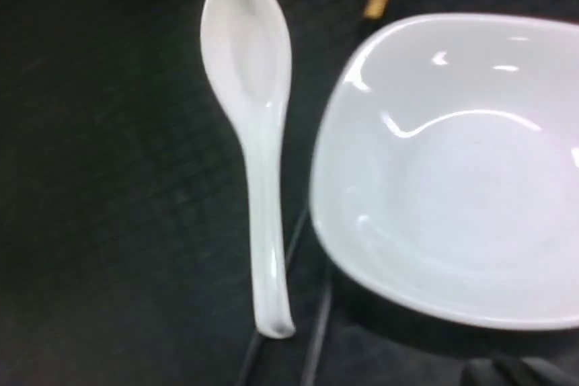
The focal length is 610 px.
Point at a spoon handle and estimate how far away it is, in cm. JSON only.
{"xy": [274, 322], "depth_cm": 26.3}
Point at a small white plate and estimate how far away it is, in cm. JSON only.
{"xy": [498, 167], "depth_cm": 26.4}
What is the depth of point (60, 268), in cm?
29.8
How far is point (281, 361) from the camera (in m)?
0.26
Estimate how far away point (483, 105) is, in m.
0.27
